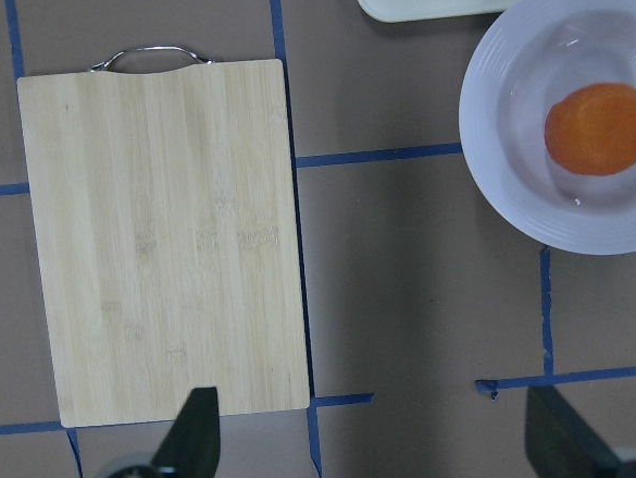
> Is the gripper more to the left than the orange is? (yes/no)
yes
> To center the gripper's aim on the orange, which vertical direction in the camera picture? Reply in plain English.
Seen from the hand camera, aiming at the orange calls for a shift up.
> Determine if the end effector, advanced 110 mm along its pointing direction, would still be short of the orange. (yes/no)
yes
